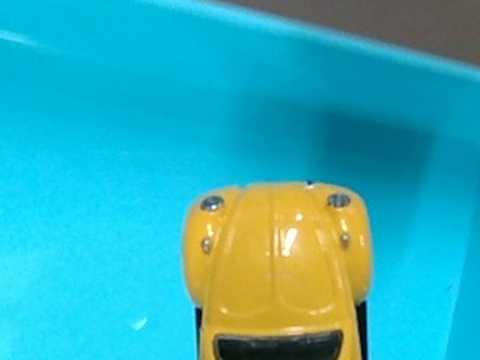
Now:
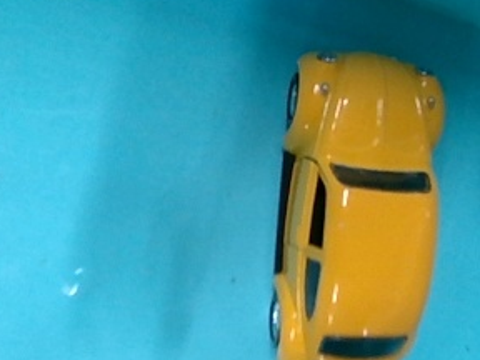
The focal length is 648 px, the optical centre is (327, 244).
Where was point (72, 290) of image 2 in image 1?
[138, 326]
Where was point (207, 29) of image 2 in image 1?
[224, 147]
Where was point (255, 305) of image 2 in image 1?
hidden
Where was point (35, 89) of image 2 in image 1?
[114, 195]
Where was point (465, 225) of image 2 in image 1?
[414, 269]
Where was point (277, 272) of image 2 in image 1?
hidden
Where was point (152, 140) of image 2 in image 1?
hidden
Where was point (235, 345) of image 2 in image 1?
out of view
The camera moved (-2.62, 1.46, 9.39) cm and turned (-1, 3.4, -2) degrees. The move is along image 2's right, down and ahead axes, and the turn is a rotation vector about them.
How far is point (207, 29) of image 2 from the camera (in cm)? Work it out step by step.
Same point in image 1: (224, 147)
Lens distortion: small
Without the rotation = (224, 147) rotated by (1, -3.4, 2) degrees = (188, 130)
Parallax in y = 130 - 29 = 101 px
Pixels from centre = 130 - 244 = -114 px
Depth = (focal length × move down - pixels from centre × move ahead) / parallax = (648 × 1.46 - (-114) × 9.39) / 101 = (946.08 - (-1070.46)) / 101 = 2016.54 / 101 = 20.0 cm
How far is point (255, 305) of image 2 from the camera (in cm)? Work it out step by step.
Same point in image 1: hidden, so can't triangulate
Depth ≈ 21.5 cm
